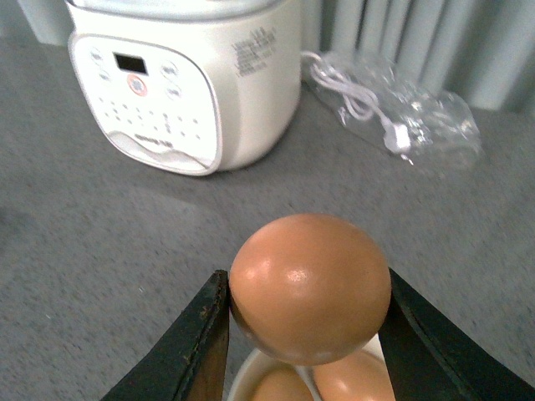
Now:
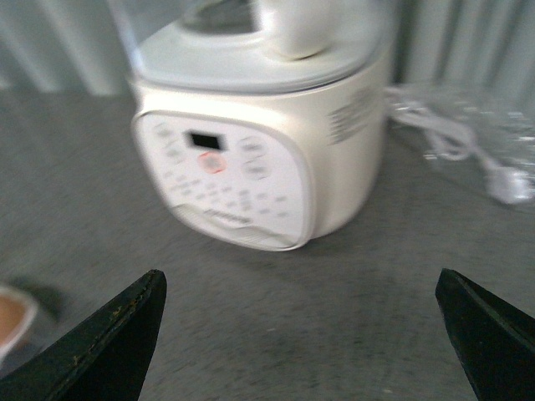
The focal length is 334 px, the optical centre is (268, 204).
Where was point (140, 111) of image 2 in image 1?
[74, 34]
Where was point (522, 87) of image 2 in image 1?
[422, 64]
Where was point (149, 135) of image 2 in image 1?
[83, 58]
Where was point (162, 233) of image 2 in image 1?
[97, 164]
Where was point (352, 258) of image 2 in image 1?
[262, 188]
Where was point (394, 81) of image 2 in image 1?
[319, 50]
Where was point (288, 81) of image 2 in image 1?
[198, 12]
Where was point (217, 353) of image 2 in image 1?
[135, 253]
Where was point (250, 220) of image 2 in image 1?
[171, 144]
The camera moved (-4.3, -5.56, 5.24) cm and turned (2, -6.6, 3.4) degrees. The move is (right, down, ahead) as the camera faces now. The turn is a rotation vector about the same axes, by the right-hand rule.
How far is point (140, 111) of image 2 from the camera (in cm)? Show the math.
Same point in image 1: (74, 34)
Lens distortion: small
Corrected for the turn = (74, 34) rotated by (-2, 6.6, -3.4) degrees = (116, 67)
Shift in y = 67 - 111 = -44 px
Pixels from centre = 67 - 204 = -137 px
Depth = (focal length · move down - pixels from centre · move ahead) / shift = (334 · (-5.56) - (-137) · 5.24) / (-44) = (-1857.04 - (-717.88)) / (-44) = -1139.16 / (-44) = 25.9 cm
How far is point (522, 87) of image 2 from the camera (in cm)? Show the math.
Same point in image 1: (422, 64)
Lens distortion: small
Corrected for the turn = (422, 64) rotated by (-2, 6.6, -3.4) degrees = (460, 59)
Shift in x = 460 - 522 = -62 px
Pixels from centre = 460 - 268 = 192 px
Depth = (focal length · move right - pixels from centre · move ahead) / shift = (334 · (-4.3) - 192 · 5.24) / (-62) = (-1436.2 - 1006.08) / (-62) = -2442.28 / (-62) = 39.4 cm
